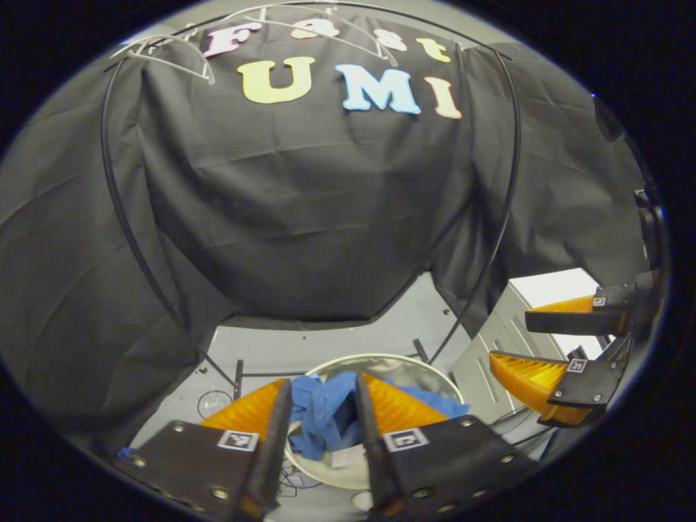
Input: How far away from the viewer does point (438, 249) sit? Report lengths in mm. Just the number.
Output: 1246
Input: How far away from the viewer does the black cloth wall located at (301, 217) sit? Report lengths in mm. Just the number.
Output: 868
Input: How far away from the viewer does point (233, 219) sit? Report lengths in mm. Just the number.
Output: 802
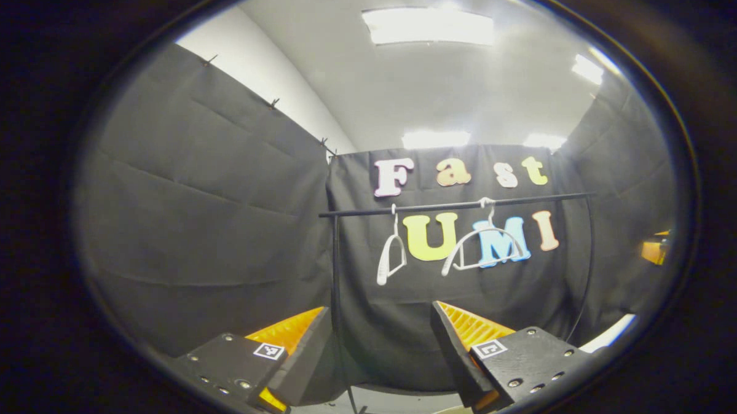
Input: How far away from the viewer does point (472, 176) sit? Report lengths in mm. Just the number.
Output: 1300
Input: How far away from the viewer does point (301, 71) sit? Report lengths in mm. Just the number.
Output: 1870
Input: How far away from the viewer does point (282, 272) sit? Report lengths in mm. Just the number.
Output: 842
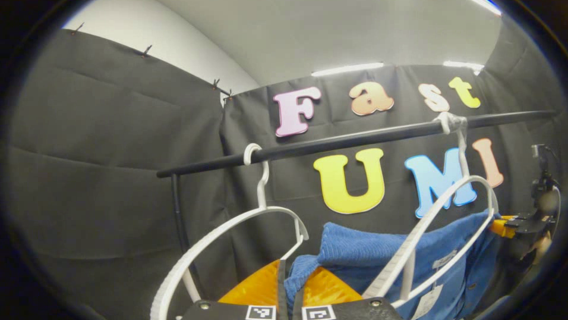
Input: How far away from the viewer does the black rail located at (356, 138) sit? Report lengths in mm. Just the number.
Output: 222
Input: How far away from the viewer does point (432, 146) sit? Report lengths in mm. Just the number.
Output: 729
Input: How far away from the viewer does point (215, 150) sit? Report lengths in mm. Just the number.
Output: 1069
